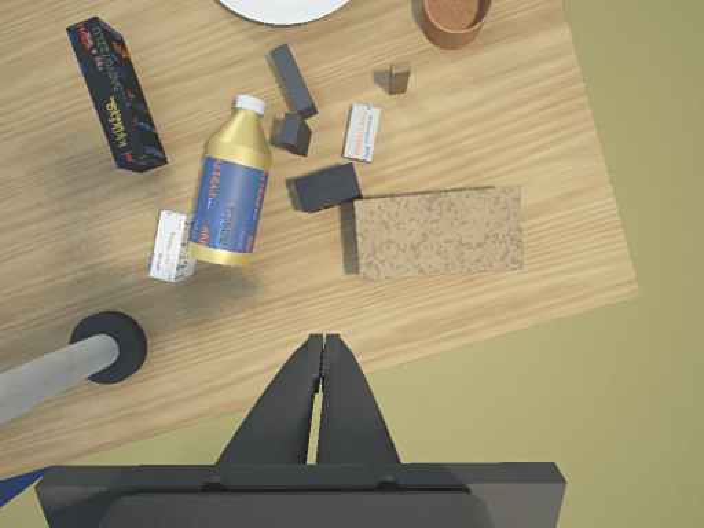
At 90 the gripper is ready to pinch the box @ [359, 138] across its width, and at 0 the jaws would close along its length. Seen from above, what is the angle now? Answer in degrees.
79
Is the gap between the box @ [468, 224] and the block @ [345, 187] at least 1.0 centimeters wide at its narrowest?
No
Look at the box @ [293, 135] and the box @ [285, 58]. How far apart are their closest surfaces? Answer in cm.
1.0
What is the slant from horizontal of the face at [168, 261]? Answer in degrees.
1
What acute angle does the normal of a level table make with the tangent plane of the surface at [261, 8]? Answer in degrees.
60
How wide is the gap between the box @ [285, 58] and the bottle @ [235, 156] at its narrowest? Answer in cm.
2.8
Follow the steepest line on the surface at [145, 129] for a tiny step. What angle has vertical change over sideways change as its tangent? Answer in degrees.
89
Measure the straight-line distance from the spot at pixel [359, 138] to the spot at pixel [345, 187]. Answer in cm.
7.1
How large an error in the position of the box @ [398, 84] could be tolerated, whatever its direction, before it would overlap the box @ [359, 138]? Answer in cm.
2.0
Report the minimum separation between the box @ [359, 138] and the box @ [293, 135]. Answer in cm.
4.3
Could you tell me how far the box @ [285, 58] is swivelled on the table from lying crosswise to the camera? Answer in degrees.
66
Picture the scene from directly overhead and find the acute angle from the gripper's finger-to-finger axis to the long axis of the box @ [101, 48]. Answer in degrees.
72
